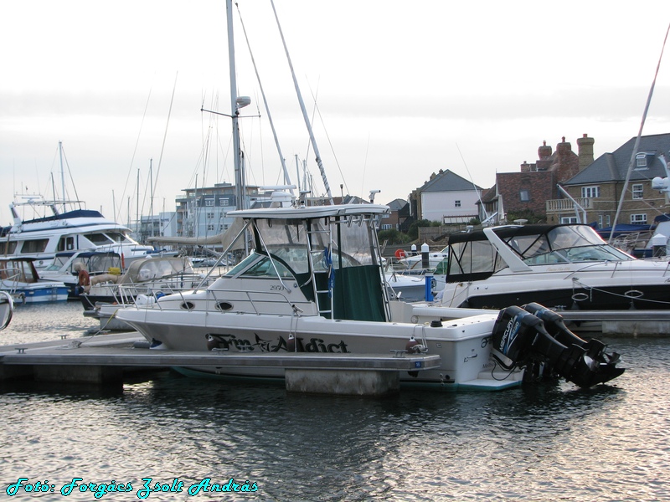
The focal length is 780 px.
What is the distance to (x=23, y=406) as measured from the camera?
12953mm

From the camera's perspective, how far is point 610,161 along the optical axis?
174 ft

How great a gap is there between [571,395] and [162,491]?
6.50 meters

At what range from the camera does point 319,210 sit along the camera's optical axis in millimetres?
13047

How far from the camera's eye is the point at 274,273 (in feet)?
43.9

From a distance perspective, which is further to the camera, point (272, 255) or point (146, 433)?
point (272, 255)

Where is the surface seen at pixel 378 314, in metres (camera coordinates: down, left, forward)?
(1.11, -0.76, 13.64)

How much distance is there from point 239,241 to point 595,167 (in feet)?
139

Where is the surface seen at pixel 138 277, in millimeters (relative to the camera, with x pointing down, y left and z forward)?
(1010, 7515, 29734)

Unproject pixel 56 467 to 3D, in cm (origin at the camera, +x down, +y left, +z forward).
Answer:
(265, 341, 951)

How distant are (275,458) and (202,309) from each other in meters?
4.71

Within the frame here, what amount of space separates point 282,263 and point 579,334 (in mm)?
8877

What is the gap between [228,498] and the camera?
27.2 feet

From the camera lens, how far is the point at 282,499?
816 centimetres

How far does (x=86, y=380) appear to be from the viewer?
14.2 metres

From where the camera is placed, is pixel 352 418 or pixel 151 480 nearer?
pixel 151 480

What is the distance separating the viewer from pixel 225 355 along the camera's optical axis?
12.7 meters

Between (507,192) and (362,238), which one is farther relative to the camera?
(507,192)

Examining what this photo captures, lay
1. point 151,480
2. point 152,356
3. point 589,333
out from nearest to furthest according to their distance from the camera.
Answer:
1. point 151,480
2. point 152,356
3. point 589,333

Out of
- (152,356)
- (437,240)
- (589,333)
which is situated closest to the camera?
(152,356)

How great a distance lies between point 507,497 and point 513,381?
14.6 feet

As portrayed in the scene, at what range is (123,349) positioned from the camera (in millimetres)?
14508

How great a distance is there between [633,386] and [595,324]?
5954 mm
